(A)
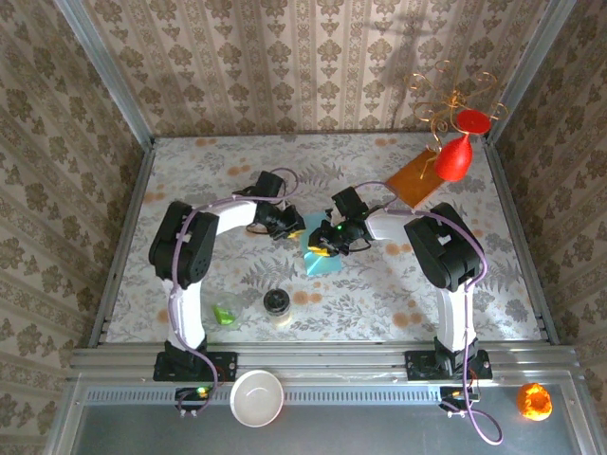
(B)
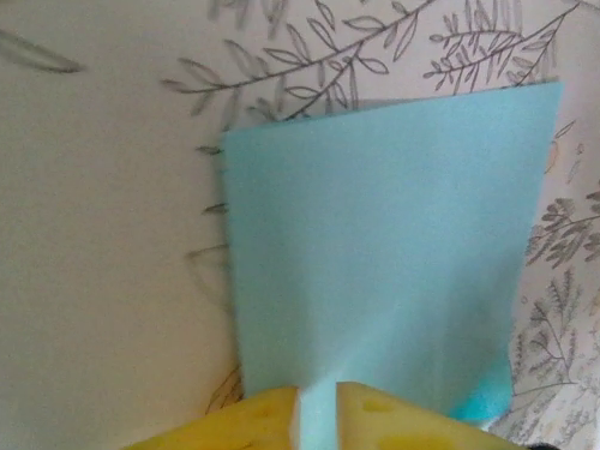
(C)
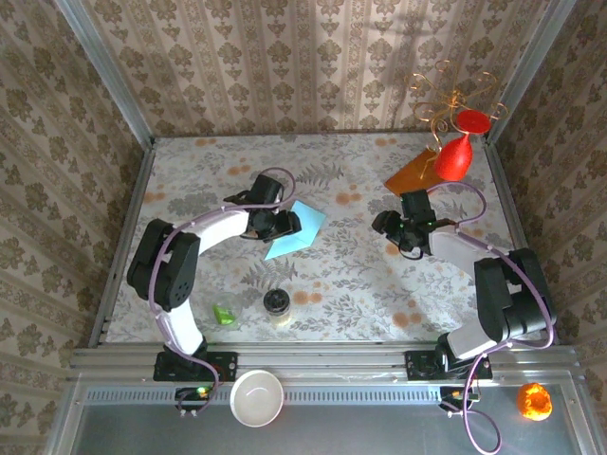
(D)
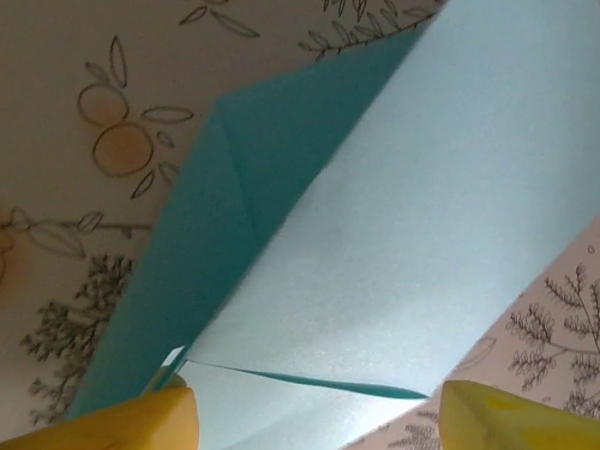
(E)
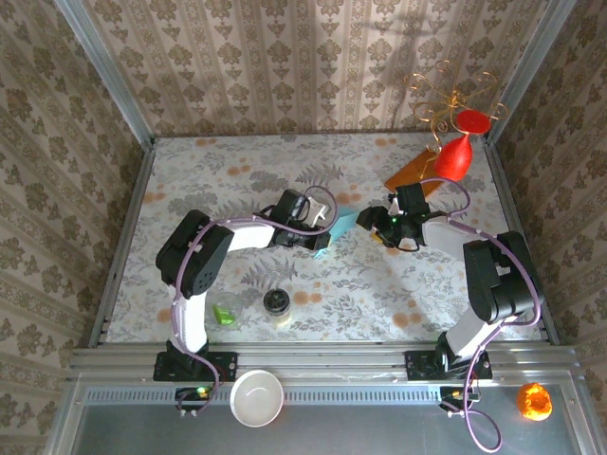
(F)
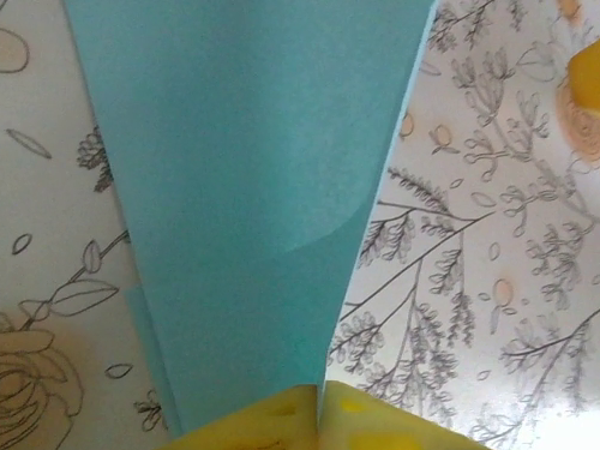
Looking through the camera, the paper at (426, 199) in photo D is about 12.7 centimetres away.
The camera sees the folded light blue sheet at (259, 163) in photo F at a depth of 11.2 centimetres.
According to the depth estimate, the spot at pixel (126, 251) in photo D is 10.8 centimetres from the camera.
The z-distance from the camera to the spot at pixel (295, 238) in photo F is 11.5 centimetres.
